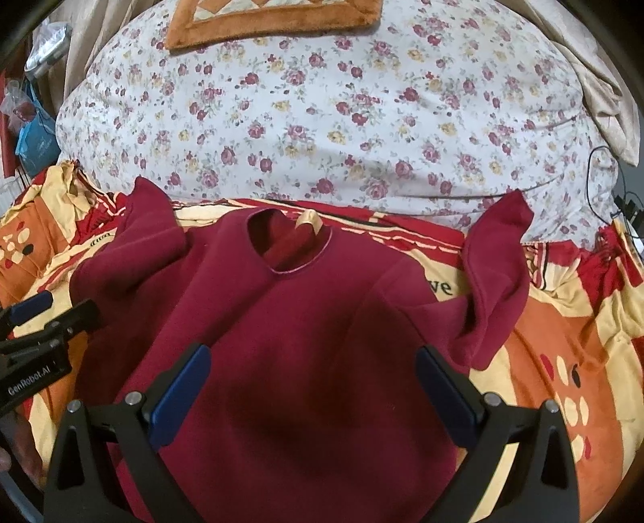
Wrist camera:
[INFO] the spot at (446, 271) ↔ the spot at (181, 204) distance (millimetres): 416
[INFO] est. distance the spot at (153, 226) to the spot at (337, 320) (millimetres): 285
[INFO] deeper of the spot at (181, 204) and the spot at (153, 226): spot at (181, 204)
[INFO] farthest of the spot at (429, 121) and the spot at (348, 435): spot at (429, 121)
